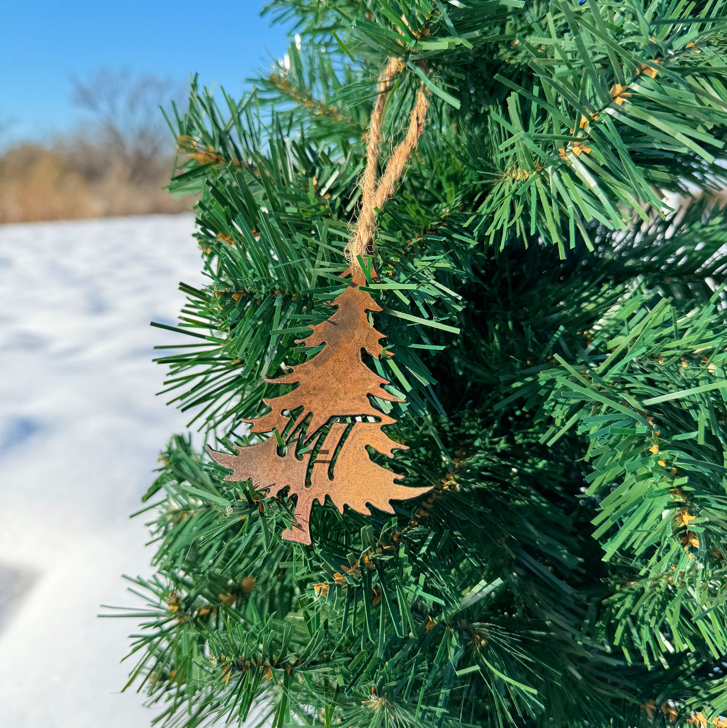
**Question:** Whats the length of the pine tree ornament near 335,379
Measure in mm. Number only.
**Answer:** 159

